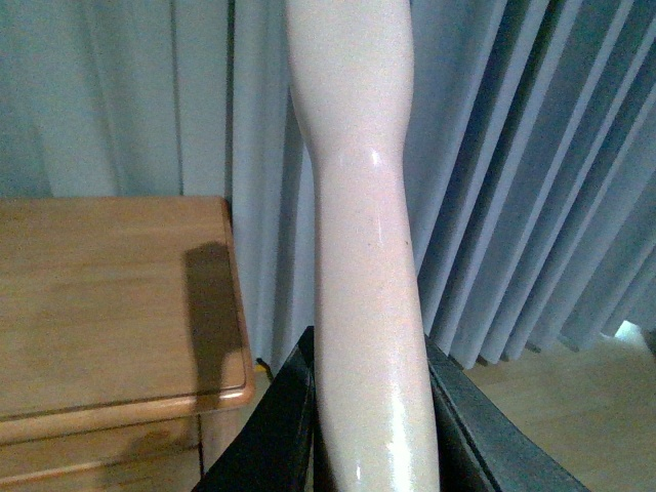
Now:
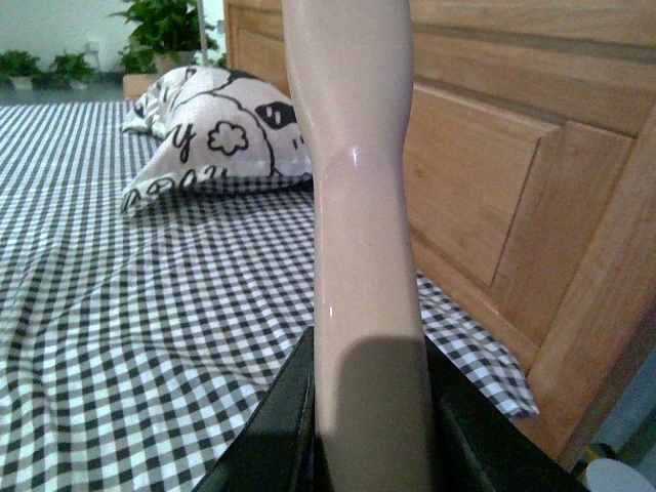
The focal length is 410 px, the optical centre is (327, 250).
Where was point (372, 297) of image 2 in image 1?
moved
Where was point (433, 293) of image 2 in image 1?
hidden
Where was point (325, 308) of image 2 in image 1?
moved
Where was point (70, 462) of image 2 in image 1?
out of view
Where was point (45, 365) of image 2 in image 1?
out of view
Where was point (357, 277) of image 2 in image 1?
moved
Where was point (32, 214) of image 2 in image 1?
out of view
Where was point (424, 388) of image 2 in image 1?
on the gripper
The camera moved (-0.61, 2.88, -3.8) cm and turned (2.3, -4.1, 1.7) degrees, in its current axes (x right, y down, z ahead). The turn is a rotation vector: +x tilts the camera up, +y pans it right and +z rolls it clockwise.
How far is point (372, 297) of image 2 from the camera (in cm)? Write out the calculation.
Match in image 1: it moved, so can't triangulate
Depth by eye ≈ 8.2 cm
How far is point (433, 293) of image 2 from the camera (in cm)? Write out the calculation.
Match in image 1: hidden, so can't triangulate
Depth by eye ≈ 55.6 cm
